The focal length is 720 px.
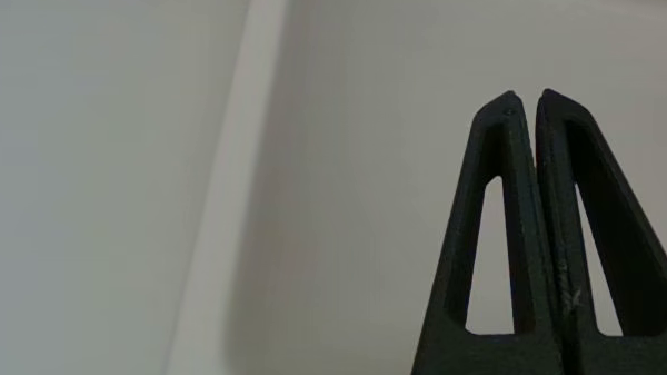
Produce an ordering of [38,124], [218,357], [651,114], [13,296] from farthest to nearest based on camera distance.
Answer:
[651,114] > [38,124] > [13,296] > [218,357]

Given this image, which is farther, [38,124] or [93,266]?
[38,124]

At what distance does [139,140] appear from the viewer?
1.121 feet

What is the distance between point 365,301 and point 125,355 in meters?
0.096

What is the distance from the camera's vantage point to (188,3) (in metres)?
0.383

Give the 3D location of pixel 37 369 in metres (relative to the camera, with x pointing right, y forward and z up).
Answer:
(-0.108, 0.294, -0.067)

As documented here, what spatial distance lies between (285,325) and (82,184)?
0.119m

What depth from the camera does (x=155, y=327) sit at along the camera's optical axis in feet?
0.977

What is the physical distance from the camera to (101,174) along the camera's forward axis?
1.096 feet

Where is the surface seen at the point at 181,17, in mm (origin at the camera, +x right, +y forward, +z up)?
(-75, 379, 87)

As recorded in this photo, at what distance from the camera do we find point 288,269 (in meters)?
0.276

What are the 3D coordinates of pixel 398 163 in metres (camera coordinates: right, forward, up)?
(0.034, 0.359, 0.012)

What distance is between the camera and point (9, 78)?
0.364 m

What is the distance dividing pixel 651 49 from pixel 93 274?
0.344 m

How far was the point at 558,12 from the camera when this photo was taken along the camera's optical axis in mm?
443

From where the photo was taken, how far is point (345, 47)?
1.140 feet

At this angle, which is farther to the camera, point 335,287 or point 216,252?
point 335,287

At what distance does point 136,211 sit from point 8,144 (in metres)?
0.070

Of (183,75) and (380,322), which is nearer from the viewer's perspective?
(380,322)

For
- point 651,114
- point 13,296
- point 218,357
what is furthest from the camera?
point 651,114

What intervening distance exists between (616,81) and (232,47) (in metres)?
0.228

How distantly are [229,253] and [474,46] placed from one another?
24.5cm

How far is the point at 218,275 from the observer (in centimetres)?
23.0
